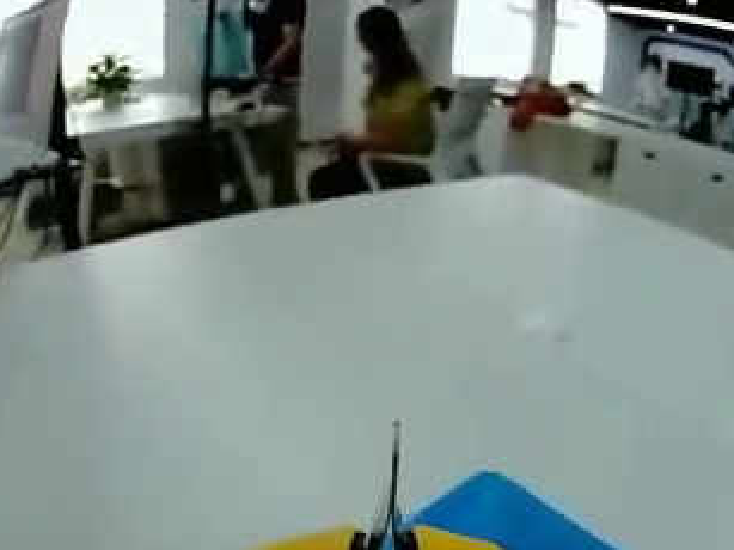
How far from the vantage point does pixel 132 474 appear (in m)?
0.272

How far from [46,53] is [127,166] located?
245.9 cm

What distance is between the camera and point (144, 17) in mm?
3644

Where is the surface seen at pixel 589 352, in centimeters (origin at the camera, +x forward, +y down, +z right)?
(42.6, 7.1, 20.3)

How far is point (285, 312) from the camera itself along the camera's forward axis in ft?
1.548

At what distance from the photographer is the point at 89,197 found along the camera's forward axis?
1770 mm

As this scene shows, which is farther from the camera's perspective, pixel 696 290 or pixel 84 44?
pixel 84 44

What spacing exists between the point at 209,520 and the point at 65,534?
87mm

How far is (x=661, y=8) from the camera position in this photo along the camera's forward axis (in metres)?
4.619

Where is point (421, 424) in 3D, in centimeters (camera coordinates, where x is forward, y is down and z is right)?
(33.7, 10.3, 3.8)

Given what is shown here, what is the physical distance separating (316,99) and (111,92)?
238.8cm

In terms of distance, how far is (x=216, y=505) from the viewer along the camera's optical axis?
0.259m

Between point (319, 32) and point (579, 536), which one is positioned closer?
point (579, 536)

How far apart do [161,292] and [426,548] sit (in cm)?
46.4

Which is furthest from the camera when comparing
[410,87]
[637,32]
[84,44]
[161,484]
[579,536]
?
[637,32]

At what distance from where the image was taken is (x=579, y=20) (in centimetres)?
519.6

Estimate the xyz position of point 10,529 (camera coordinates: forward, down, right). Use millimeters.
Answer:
(212, 147, -209)

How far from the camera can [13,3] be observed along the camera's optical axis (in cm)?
286.7

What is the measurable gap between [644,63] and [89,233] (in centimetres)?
600.5

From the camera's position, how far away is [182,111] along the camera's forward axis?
2110 millimetres

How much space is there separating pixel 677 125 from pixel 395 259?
5253 millimetres

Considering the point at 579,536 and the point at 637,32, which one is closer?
the point at 579,536

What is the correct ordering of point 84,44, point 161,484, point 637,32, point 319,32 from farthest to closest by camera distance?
point 637,32 > point 319,32 > point 84,44 > point 161,484
